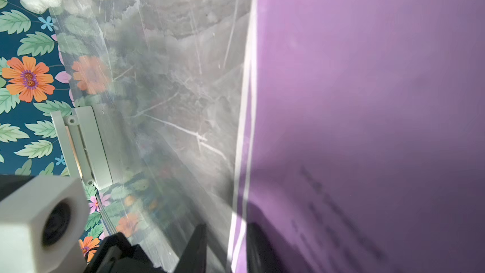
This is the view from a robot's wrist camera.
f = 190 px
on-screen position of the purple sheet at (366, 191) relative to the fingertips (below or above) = above
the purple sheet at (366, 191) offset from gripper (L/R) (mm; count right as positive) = 43
